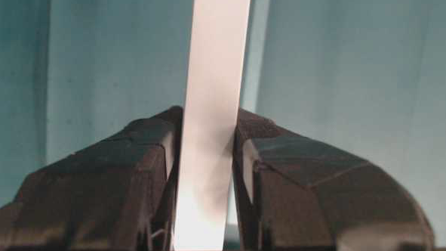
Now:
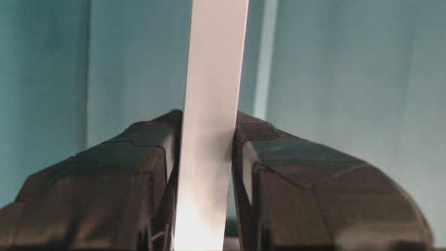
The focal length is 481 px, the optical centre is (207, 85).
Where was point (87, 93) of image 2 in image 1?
[48, 95]
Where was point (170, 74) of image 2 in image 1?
[145, 75]
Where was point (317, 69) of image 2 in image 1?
[314, 72]
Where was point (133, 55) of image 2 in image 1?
[101, 52]
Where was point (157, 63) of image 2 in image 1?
[129, 61]
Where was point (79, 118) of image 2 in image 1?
[38, 124]
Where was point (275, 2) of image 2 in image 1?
out of view
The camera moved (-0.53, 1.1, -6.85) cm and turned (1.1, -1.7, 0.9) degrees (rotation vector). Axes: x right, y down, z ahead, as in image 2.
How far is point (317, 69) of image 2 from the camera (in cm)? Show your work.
In image 1: (314, 72)
Lens distortion: small
Without the rotation = (314, 72) rotated by (-1.1, 1.7, -0.9) degrees = (329, 79)
Disparity in x = 329 - 317 = 12 px
Pixels from centre = 329 - 207 = 122 px
Depth = (focal length × move right - pixels from centre × move ahead) / disparity = (481 × (-0.53) - 122 × (-6.85)) / 12 = (-254.93 - (-835.7)) / 12 = 580.77 / 12 = 48.4 cm
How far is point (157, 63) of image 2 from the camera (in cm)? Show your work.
In image 1: (129, 61)
Lens distortion: small
Without the rotation = (129, 61) rotated by (-1.1, 1.7, -0.9) degrees = (143, 71)
Disparity in x = 143 - 157 = -14 px
Pixels from centre = 143 - 207 = -64 px
Depth = (focal length × move right - pixels from centre × move ahead) / disparity = (481 × (-0.53) - (-64) × (-6.85)) / (-14) = (-254.93 - 438.4) / (-14) = -693.33 / (-14) = 49.5 cm
